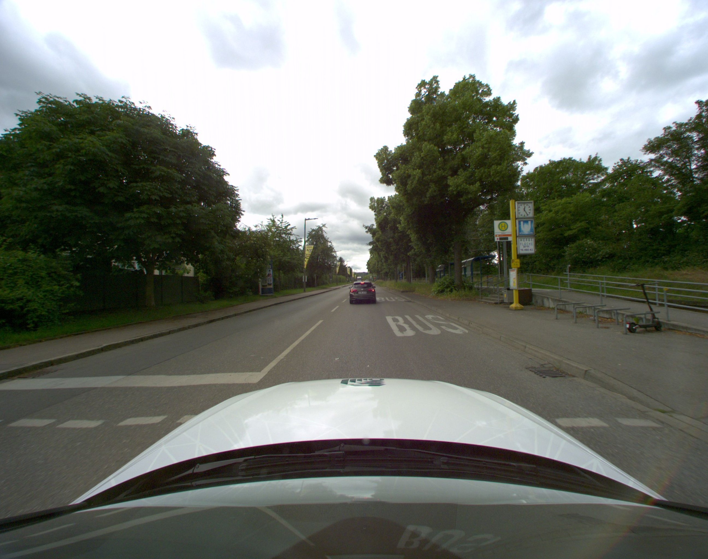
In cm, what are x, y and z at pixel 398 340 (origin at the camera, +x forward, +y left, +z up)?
(667, -101, -156)

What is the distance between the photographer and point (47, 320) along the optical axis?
8.31m

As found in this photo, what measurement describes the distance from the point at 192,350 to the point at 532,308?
1289 cm

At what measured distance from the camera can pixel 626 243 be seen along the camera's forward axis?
21.8 m

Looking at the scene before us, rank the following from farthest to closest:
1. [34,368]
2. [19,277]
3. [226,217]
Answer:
[226,217]
[19,277]
[34,368]

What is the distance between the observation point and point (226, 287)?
2195 centimetres

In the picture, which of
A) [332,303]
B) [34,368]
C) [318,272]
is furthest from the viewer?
[318,272]

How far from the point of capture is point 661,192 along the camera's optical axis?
64.2 ft

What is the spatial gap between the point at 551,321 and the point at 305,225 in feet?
119

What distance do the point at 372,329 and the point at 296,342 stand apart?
8.07ft

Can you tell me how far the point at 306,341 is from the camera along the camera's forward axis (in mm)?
6782

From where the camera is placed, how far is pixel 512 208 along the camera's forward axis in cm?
1163

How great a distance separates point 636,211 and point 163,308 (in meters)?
33.8

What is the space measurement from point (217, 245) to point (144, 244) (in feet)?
11.3

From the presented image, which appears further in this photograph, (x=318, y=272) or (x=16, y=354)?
(x=318, y=272)

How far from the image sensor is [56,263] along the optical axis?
29.8ft

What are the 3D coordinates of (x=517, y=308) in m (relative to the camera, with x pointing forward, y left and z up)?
(11.33, -6.78, -1.29)

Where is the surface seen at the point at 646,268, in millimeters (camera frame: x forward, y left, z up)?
(19266, -20895, 673)

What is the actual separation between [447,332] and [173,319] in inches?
458

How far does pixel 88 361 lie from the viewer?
5.93 m

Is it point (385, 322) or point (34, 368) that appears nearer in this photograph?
point (34, 368)

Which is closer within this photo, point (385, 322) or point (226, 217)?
point (385, 322)

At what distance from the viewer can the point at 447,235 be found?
20868 mm
